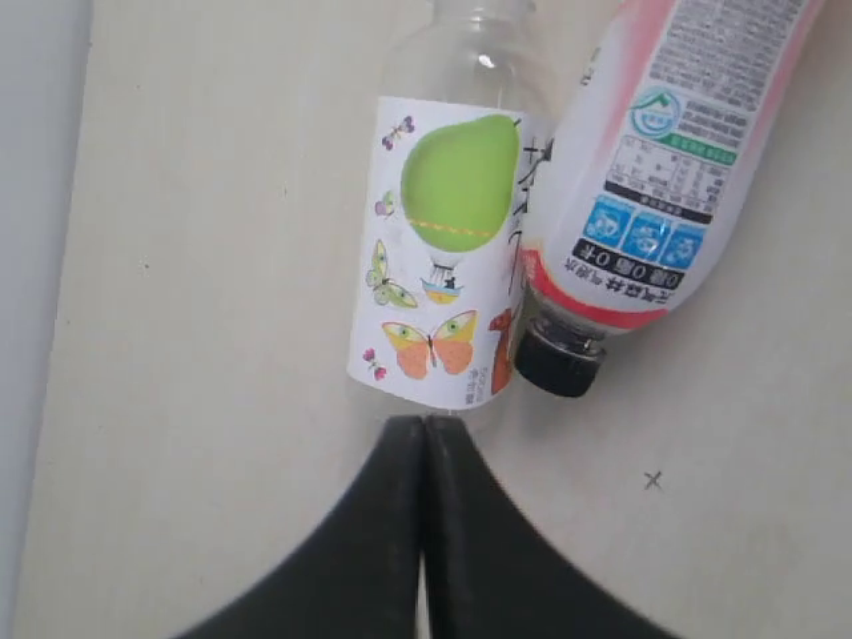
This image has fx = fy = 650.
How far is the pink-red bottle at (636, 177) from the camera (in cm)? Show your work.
Physical size ≈ 6.1 cm
Opposite edges: (553, 144), (737, 217)
Size in the image = √((737 − 553)² + (217 − 144)²) = 198 px
Depth = focal length × physical size / size in the image = 650 × 6.1 / 198 = 20.0 cm
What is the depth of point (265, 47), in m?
0.33
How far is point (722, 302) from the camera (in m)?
0.25
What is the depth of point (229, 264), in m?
0.36
